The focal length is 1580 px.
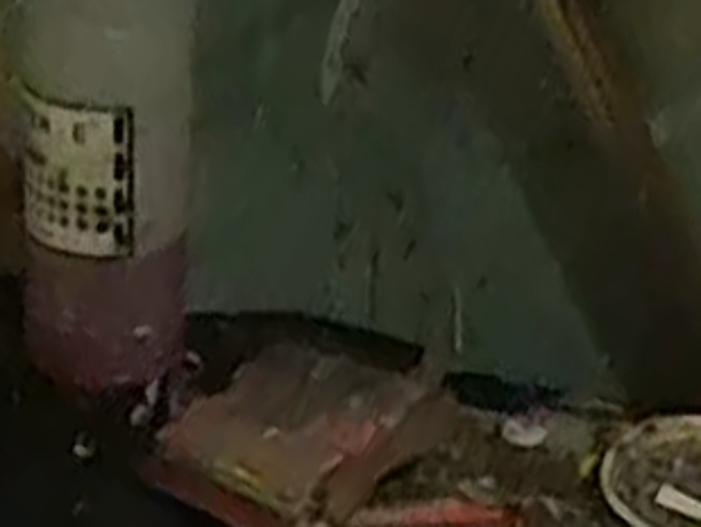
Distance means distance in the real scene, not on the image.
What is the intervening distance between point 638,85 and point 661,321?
0.302 metres

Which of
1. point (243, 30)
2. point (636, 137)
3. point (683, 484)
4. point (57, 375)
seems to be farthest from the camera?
point (243, 30)

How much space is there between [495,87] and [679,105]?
0.513ft

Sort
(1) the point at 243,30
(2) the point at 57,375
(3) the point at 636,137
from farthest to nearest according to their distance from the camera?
(1) the point at 243,30 → (3) the point at 636,137 → (2) the point at 57,375

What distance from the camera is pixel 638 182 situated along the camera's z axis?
1094mm

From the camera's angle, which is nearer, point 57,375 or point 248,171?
point 57,375

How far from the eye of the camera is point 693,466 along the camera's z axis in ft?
2.347

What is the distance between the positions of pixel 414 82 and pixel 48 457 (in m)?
0.454

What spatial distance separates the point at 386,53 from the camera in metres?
1.080

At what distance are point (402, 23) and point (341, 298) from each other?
235mm

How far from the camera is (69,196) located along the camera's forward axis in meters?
0.741

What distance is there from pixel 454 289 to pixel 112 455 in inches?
20.65

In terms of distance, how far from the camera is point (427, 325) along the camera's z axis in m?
1.204

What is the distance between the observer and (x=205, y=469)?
681 millimetres

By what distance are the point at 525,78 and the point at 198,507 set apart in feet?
1.601

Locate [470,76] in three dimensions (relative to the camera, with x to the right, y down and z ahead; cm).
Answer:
(8.5, -13.2, 111.4)

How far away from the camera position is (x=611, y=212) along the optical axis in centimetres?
114.4

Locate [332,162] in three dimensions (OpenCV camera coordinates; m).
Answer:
(-0.013, -0.074, 1.151)

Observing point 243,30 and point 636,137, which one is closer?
point 636,137

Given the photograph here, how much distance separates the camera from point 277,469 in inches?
26.01

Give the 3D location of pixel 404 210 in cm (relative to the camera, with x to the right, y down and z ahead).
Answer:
(4.2, -4.1, 120.8)

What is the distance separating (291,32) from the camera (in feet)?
3.691

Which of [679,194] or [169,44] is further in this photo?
[679,194]
